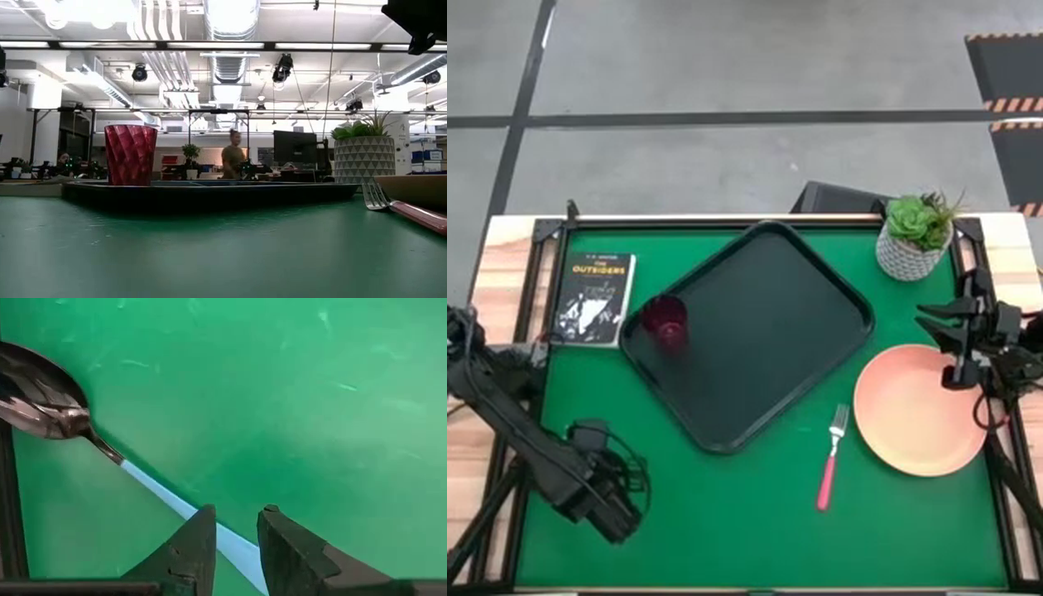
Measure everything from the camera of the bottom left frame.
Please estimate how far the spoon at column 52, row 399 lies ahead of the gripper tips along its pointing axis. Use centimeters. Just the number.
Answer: 6.1
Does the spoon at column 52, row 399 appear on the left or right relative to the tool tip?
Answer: left
